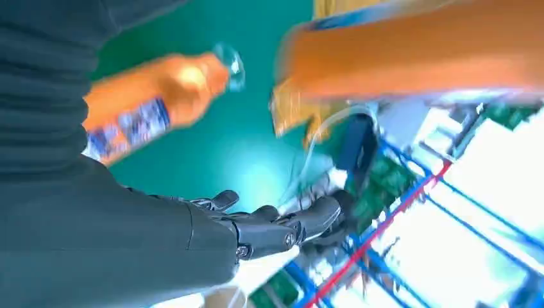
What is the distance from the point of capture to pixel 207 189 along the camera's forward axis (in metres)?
0.584

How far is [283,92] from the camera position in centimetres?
55.3

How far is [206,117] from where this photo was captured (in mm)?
460

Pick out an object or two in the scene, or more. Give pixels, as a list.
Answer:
- held bottle (417,51)
